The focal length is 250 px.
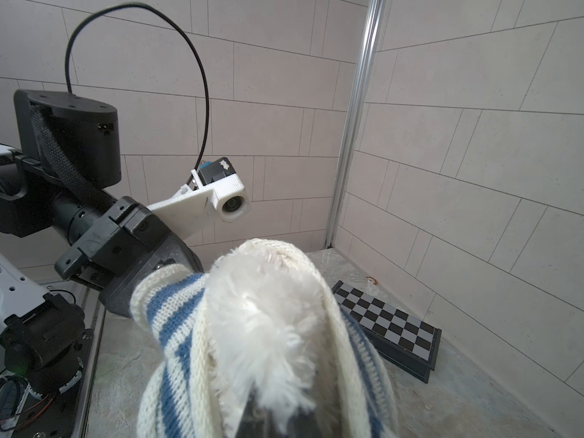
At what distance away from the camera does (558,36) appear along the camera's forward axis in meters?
0.447

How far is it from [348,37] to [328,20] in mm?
78

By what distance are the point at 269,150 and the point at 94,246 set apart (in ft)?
2.087

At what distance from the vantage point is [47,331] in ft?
1.013

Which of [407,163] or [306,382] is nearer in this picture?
[306,382]

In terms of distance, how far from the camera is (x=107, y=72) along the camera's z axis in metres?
0.517

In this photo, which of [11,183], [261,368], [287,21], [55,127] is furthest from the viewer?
[287,21]

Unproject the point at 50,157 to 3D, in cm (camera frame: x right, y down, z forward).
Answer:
(-19.0, -4.5, 18.1)

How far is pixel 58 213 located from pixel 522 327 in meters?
0.739

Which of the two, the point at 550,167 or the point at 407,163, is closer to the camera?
the point at 550,167

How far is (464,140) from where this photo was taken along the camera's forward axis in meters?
0.567

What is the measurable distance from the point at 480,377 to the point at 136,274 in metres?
0.661

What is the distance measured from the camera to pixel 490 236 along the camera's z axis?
0.536 meters

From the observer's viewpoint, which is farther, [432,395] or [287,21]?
[287,21]

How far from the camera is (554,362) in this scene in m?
0.460

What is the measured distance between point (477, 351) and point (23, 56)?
1084mm

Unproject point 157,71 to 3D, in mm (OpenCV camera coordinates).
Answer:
(-311, -314, 561)

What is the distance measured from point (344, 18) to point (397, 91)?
243 millimetres

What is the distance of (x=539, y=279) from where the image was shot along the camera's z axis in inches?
18.75

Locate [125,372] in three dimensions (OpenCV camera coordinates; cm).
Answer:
(-30.4, 26.1, 40.9)

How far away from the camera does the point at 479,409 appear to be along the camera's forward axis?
457 millimetres

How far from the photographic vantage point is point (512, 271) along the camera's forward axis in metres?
0.508

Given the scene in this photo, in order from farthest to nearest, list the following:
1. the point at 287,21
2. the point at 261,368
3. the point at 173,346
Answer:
the point at 287,21 > the point at 173,346 > the point at 261,368
